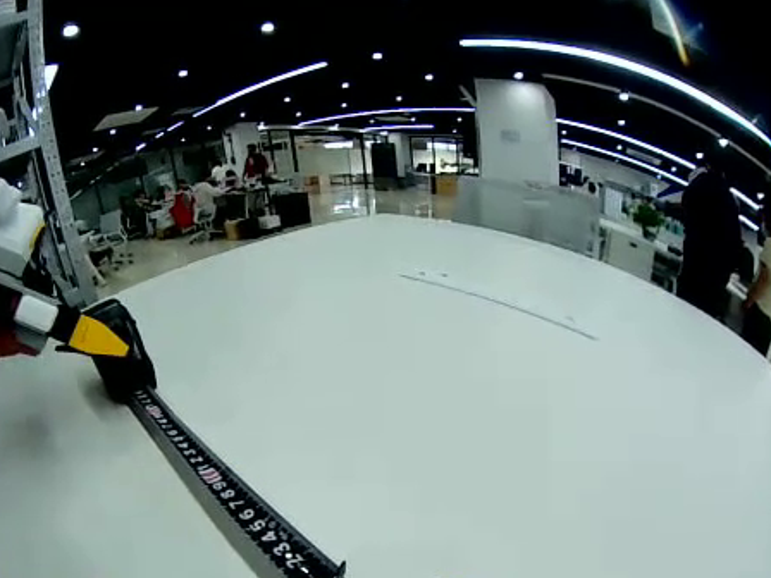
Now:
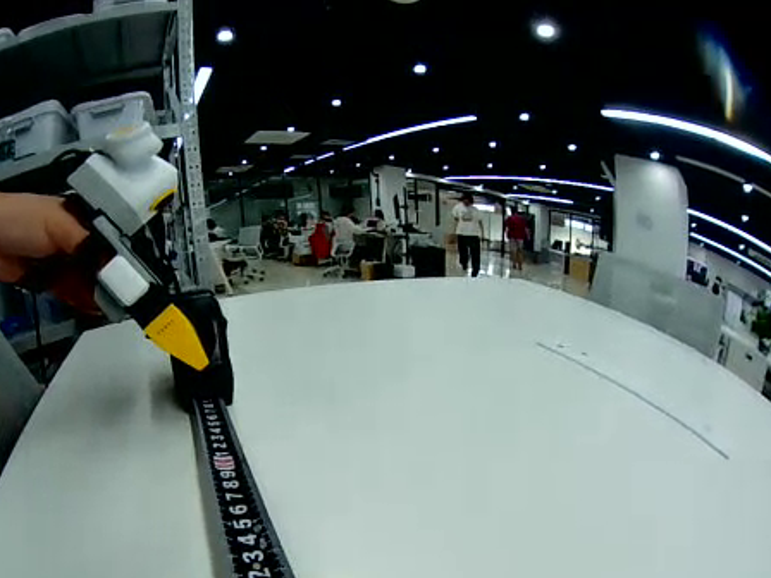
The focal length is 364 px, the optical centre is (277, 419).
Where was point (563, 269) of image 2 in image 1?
[430, 189]
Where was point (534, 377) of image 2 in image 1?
[407, 305]
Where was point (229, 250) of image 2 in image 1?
[94, 241]
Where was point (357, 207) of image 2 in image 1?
[212, 169]
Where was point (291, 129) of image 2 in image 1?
[139, 108]
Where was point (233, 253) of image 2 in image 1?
[97, 243]
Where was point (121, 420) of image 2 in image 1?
[70, 430]
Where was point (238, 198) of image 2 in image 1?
[93, 186]
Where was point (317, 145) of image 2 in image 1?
[166, 117]
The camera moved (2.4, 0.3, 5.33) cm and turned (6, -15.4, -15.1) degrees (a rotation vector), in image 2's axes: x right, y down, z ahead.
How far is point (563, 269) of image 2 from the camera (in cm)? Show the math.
In image 1: (430, 189)
Lens distortion: too large to triangulate
Depth by eye ≈ 418.5 cm
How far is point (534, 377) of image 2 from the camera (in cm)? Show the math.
In image 1: (407, 305)
Lens distortion: too large to triangulate
Depth by eye ≈ 28.6 cm
